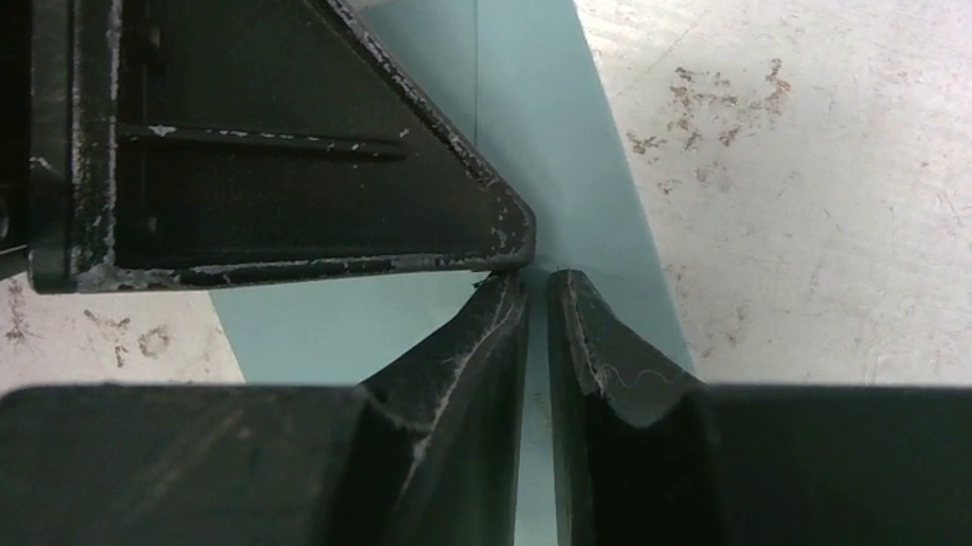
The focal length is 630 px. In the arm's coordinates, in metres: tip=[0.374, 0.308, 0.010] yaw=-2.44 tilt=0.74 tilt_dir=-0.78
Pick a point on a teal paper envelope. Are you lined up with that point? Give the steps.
Teal paper envelope: pixel (483, 32)
Spot straight below the gripper: (537, 278)
Gap right in the picture ≈ -0.012 m
Gap up in the picture ≈ 0.059 m
Picture right, in the arm's axes = (cos(yaw), sin(yaw)) = (cos(-2.44), sin(-2.44)) = (-0.764, -0.645)
Picture up, in the arm's axes = (-sin(yaw), cos(yaw)) = (0.645, -0.764)
Move = gap right × picture right + gap up × picture up = -0.012 × (-0.764, -0.645) + 0.059 × (0.645, -0.764) = (0.047, -0.037) m
New position = tip + move = (0.374, 0.308) + (0.047, -0.037) = (0.421, 0.271) m
Distance to move = √(0.047² + (-0.037)²) = 0.060 m
Lined up (within 0.02 m)? 0.060 ≥ 0.02, so no
